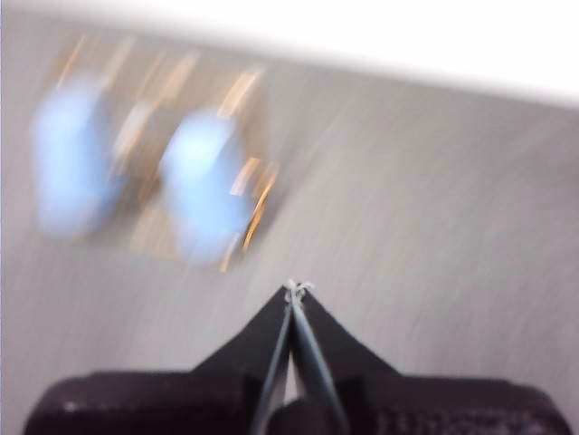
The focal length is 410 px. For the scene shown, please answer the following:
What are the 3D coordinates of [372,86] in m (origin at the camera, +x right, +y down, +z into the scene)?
(0.137, -0.235, 0.741)

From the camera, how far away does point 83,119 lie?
41.0 cm

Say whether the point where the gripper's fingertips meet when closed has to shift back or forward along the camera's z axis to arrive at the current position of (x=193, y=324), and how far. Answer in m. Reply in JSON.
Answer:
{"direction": "forward", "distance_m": 0.301}

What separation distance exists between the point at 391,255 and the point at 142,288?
0.969 ft

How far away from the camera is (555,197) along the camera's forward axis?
58.0 centimetres

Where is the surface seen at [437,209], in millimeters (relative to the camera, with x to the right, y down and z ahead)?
(191, -9, 556)

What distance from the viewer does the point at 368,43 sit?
78.1cm

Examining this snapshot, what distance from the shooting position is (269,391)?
3.38 inches

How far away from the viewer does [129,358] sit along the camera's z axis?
0.41 m

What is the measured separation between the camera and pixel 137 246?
0.49 m

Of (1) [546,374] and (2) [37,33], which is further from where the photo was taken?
(2) [37,33]

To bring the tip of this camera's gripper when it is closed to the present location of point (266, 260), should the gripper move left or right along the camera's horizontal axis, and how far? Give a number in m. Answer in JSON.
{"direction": "left", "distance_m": 0.037}

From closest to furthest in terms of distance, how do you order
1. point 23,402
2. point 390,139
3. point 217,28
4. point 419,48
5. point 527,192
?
point 23,402 < point 527,192 < point 390,139 < point 419,48 < point 217,28

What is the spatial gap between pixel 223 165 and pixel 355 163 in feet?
0.87

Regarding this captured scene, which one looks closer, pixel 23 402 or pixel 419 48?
pixel 23 402

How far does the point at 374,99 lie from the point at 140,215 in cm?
43.8

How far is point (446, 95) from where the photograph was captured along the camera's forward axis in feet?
2.40

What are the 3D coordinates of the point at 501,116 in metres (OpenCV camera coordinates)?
(0.349, -0.170, 0.699)

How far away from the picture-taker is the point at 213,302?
453 millimetres

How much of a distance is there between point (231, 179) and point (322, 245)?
156mm

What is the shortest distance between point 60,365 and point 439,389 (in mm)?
442

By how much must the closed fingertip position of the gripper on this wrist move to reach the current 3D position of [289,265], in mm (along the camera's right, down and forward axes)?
(-9, 34, 354)

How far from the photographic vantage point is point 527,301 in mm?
469

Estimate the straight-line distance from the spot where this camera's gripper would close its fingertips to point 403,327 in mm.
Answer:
343

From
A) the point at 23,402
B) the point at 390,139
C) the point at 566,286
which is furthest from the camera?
the point at 390,139

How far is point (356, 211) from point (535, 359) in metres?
0.26

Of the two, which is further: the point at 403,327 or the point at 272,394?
the point at 403,327
